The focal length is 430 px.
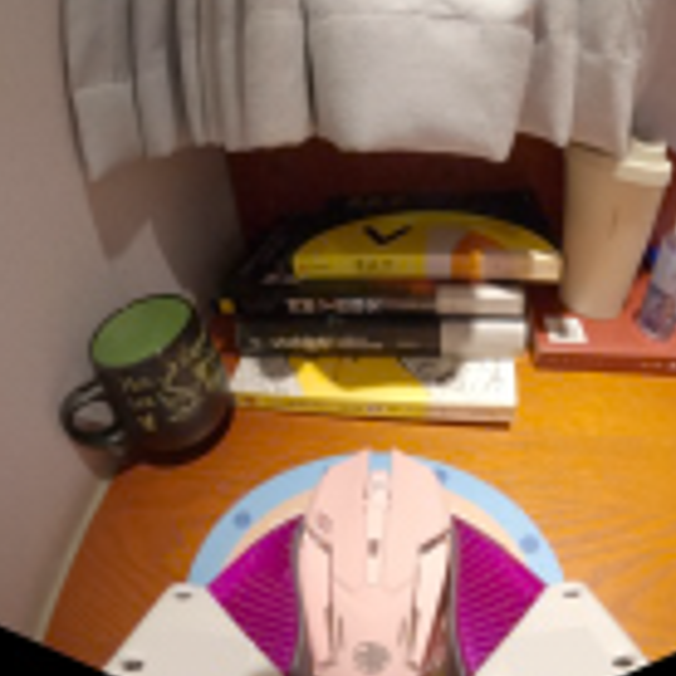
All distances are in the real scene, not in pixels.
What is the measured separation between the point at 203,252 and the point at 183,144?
0.465ft

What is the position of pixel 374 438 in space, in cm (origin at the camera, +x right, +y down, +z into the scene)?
(2.5, 7.0, 29.3)

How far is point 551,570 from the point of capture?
0.635 feet

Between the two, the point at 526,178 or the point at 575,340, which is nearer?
the point at 575,340

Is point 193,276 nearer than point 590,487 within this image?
No

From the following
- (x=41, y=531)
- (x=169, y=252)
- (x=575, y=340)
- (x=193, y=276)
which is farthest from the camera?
(x=193, y=276)

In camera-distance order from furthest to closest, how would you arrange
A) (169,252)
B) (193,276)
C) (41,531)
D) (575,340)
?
(193,276)
(169,252)
(575,340)
(41,531)

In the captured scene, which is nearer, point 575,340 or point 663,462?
point 663,462

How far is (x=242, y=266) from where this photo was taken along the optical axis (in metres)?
0.374

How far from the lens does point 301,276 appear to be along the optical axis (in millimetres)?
336

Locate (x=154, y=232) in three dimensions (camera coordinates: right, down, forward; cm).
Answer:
(-15.9, -9.1, 33.8)

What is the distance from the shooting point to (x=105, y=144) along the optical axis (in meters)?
0.242

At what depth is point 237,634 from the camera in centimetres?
7.9

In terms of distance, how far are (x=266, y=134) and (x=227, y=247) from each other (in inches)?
11.19

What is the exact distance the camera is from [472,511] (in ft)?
0.770

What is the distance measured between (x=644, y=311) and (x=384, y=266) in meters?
0.228

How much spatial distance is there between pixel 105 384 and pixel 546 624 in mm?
266

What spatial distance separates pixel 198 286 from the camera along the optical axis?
412mm

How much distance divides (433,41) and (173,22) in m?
0.193

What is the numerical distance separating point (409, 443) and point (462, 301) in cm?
10.6

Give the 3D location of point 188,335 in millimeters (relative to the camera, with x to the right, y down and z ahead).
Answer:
(-95, -2, 261)

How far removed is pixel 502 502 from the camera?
0.235 metres

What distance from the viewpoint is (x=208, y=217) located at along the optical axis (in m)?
0.419
